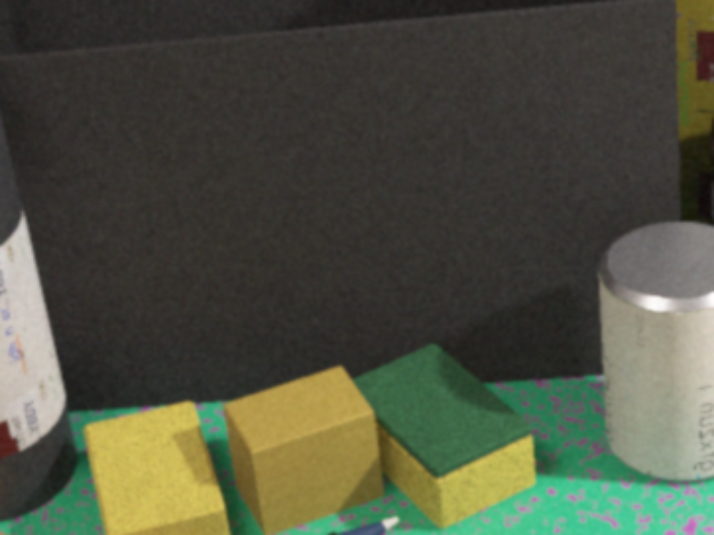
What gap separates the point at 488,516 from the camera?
0.969m

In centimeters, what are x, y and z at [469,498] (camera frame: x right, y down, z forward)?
(5.5, 11.3, 96.2)

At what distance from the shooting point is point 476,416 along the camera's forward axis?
97.3cm

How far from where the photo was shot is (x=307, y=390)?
0.976m

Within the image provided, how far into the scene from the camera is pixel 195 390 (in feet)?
3.484

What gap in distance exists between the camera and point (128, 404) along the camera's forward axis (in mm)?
1068

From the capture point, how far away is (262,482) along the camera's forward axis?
95.2 centimetres

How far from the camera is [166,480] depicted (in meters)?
0.962

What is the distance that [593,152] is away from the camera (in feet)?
3.199

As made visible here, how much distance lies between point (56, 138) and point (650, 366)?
31.3 centimetres

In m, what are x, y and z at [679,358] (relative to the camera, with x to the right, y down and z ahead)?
(0.152, 0.043, 0.929)
